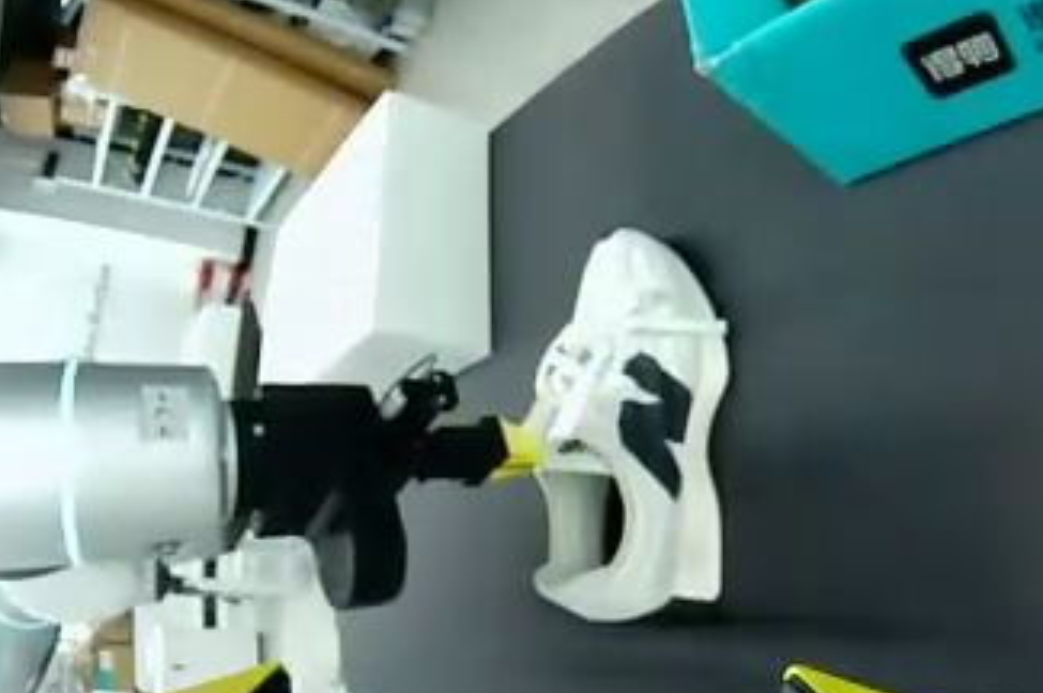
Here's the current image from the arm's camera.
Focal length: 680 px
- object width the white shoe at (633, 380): 13 cm.
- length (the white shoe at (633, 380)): 27 cm.
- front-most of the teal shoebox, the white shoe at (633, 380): The teal shoebox.
